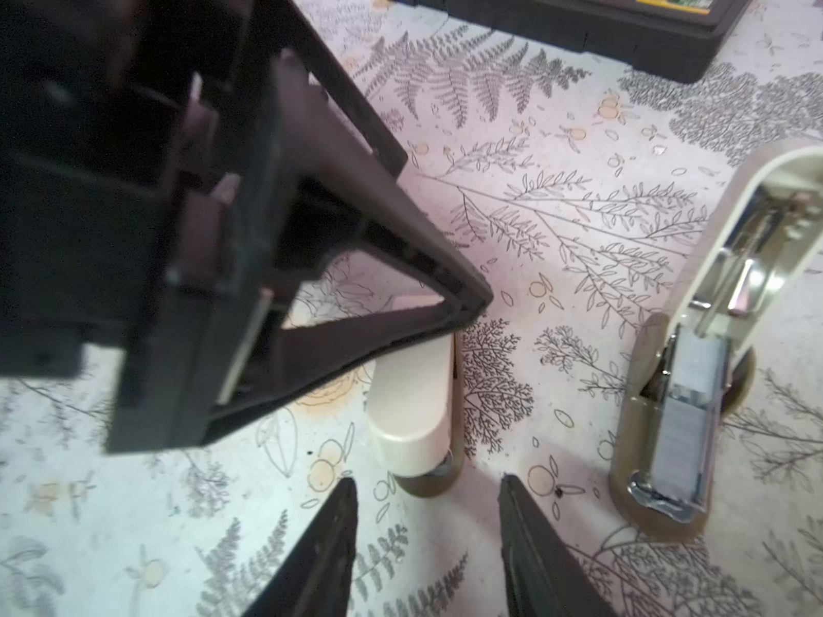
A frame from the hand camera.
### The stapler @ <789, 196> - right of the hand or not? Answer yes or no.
yes

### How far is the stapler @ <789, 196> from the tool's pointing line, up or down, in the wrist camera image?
7.0 centimeters up

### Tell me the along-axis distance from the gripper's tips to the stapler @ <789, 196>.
2.8 centimeters

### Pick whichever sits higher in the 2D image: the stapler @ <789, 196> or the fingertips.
the stapler @ <789, 196>

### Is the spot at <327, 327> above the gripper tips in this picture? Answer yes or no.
yes

